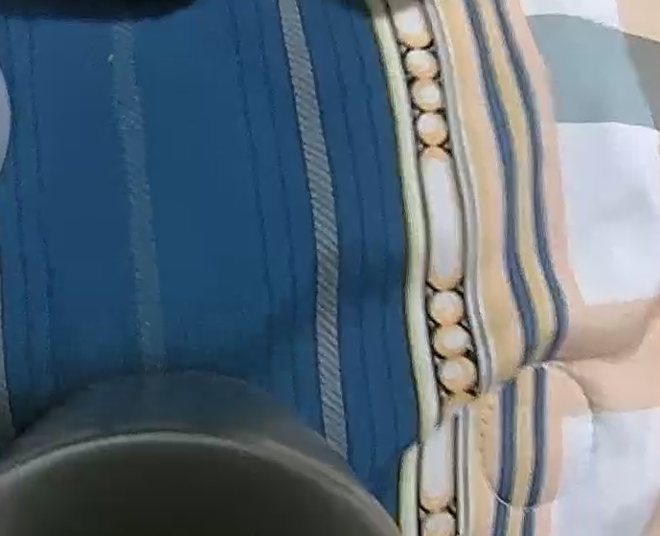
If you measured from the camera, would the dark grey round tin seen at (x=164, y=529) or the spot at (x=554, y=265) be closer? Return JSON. {"result": "dark grey round tin seen at (x=164, y=529)"}
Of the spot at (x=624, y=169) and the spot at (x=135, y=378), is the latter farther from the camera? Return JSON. {"result": false}
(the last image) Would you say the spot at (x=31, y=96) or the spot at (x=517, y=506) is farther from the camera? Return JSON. {"result": "spot at (x=517, y=506)"}
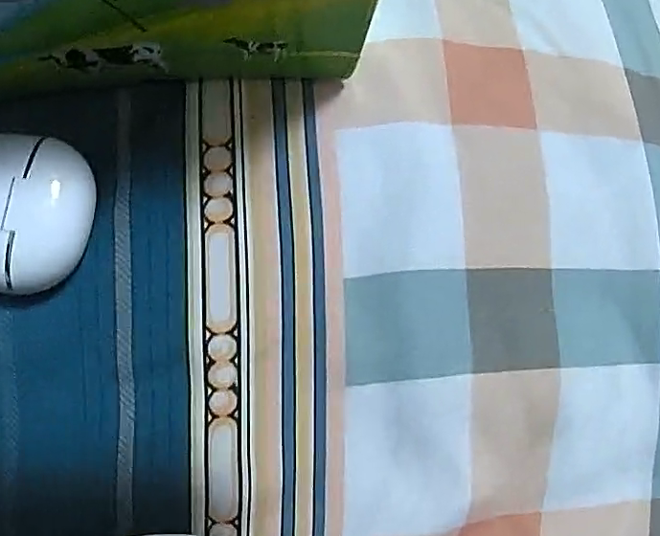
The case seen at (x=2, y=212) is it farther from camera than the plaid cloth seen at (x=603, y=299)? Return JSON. {"result": false}
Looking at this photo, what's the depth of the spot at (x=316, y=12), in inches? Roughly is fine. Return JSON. {"result_in": 5}
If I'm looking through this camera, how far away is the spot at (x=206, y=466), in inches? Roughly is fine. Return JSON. {"result_in": 6}
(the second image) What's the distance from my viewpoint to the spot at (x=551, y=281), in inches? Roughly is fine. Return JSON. {"result_in": 7}
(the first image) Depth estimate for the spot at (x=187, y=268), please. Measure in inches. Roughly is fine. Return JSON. {"result_in": 4}
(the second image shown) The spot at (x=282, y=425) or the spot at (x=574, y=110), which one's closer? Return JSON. {"result": "spot at (x=282, y=425)"}
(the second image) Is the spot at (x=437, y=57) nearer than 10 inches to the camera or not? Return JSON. {"result": true}
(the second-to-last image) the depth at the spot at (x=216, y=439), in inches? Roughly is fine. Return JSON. {"result_in": 2}
